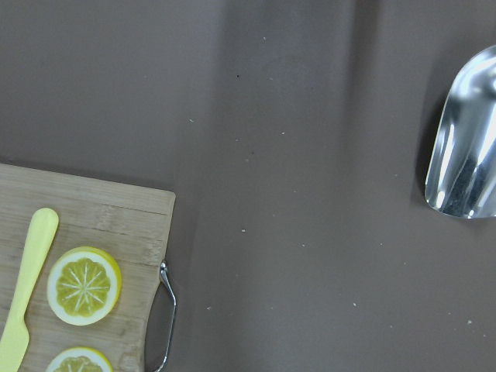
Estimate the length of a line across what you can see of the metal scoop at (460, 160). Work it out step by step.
Actual size ≈ 12.2 cm
Opposite edges: (460, 71), (460, 217)
Apparent size = 217 − 71 = 146 px
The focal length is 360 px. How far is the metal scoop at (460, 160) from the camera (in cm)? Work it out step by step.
Distance = focal length × actual size / apparent size = 360 × 12.2 / 146 = 30.1 cm
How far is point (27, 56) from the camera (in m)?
0.338
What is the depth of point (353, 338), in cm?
31.5
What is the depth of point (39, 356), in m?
0.300
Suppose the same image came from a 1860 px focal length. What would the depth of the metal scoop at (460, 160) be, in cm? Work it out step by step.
Distance = focal length × actual size / apparent size = 1860 × 12.2 / 146 = 155.4 cm
